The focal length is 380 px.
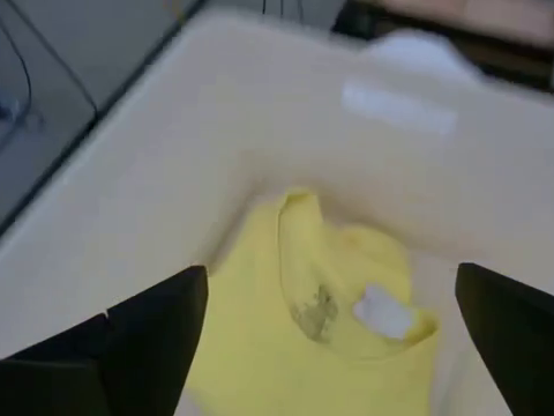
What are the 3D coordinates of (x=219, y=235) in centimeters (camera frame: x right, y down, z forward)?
(-6.0, 2.9, 40.2)

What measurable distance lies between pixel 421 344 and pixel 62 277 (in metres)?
0.281

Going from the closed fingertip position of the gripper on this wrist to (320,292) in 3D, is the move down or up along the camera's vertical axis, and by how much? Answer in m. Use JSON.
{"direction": "down", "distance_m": 0.058}

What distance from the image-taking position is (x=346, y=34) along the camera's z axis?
1.802 ft

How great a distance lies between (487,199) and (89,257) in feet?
0.944

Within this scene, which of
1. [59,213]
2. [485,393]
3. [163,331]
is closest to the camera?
[163,331]

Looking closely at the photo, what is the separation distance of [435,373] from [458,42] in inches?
17.50

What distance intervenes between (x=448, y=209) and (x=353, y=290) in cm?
10.9

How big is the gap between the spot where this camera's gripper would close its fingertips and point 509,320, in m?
0.047

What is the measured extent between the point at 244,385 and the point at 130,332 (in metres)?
0.307

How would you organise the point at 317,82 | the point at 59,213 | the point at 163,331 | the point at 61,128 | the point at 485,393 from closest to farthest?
the point at 163,331, the point at 59,213, the point at 317,82, the point at 485,393, the point at 61,128

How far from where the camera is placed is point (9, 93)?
1.726 meters

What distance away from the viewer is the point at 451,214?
317mm

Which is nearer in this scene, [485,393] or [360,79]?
[360,79]

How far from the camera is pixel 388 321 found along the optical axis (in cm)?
31.5

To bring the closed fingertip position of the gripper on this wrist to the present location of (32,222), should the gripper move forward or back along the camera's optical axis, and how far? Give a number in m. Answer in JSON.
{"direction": "forward", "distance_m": 0.096}

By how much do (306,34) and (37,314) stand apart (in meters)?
0.242

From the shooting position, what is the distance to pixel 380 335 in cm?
31.7

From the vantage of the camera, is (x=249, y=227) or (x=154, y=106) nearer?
(x=154, y=106)

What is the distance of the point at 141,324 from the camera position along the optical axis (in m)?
0.071

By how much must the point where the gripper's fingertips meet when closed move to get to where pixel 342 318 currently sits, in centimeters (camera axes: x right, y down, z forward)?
(4.3, 7.8, 22.1)

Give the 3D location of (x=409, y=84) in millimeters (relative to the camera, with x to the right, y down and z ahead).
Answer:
(86, -80, 238)

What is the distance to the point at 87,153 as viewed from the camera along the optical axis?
0.221 m

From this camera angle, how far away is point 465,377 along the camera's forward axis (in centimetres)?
33.5

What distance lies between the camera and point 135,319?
7.3 centimetres

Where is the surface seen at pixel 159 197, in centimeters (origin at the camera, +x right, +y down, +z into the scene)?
(-9.0, -0.8, 29.2)

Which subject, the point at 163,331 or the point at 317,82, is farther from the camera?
the point at 317,82
